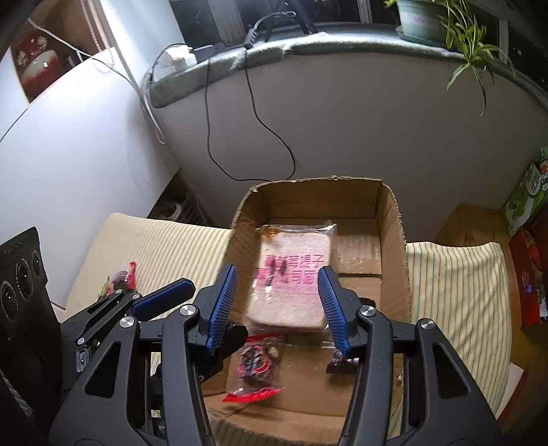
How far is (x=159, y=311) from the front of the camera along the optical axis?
13.4 centimetres

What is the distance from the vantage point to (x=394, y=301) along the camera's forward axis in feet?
0.544

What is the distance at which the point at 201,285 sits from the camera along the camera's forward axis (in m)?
0.268

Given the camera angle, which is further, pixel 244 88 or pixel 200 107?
pixel 200 107

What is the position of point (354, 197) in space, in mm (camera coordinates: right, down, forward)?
(96, -23, 244)

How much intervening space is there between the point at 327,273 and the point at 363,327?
0.138ft

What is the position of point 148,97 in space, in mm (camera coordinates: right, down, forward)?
(-388, -361, 484)

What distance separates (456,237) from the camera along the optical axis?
0.499m

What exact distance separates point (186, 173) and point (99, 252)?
44.5 cm

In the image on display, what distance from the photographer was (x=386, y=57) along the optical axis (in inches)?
10.84

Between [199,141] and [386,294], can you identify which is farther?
[199,141]

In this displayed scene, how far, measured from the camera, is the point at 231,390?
0.171 m

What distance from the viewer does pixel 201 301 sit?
0.085 meters

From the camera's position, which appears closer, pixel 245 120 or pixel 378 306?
pixel 378 306

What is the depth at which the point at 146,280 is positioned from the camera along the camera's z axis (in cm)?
29.2

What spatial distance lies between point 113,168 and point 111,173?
1.6 centimetres

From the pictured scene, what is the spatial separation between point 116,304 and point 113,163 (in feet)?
1.698

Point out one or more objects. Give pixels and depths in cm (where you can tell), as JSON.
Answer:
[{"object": "red-edged clear snack packet", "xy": [255, 367]}, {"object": "hanging black cable", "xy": [255, 113]}, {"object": "open cardboard box", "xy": [394, 237], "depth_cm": 19.0}, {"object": "dark chocolate bar", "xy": [339, 362], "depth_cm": 15.1}, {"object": "yellow striped cloth", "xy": [456, 285]}]
